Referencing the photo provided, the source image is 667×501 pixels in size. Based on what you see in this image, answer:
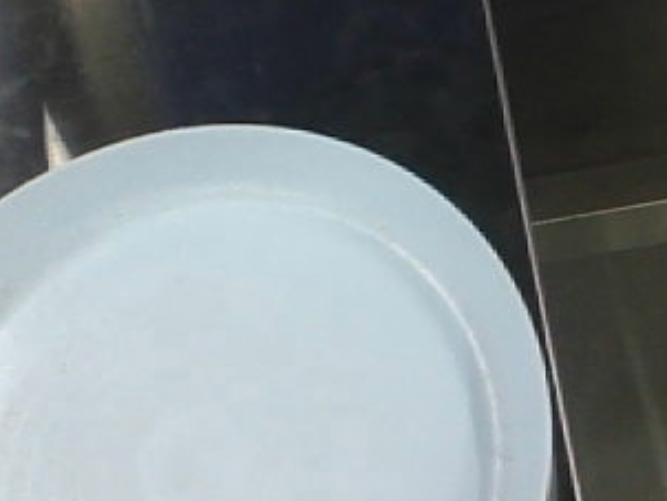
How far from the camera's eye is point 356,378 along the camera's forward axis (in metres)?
0.284

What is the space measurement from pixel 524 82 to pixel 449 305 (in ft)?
2.076

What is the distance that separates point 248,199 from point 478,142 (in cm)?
6.9

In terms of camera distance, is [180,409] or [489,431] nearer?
[489,431]

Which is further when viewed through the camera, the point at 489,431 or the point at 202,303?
the point at 202,303

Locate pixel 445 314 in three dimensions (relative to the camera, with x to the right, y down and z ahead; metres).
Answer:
(0.029, 0.017, 0.284)

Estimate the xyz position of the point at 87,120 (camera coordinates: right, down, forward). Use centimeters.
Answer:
(-7.9, -4.2, 35.8)

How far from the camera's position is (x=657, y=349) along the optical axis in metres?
1.144

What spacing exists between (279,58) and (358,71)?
0.092 ft

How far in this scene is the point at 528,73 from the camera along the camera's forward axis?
2.926 ft

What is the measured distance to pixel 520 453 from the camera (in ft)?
0.838

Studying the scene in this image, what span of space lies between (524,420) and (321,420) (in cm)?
5.3

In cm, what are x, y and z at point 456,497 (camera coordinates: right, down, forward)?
(2.9, 5.9, 26.0)

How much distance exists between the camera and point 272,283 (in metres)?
0.305

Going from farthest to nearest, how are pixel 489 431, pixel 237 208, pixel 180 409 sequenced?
pixel 237 208, pixel 180 409, pixel 489 431

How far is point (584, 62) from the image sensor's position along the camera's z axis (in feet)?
2.902

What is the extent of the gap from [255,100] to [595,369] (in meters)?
0.874

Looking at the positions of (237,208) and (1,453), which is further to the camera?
(237,208)

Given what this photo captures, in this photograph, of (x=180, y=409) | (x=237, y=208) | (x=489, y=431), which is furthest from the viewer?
(x=237, y=208)

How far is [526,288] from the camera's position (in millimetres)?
285

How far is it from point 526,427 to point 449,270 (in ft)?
0.160

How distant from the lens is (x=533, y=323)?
0.902 ft

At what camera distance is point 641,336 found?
3.795 ft
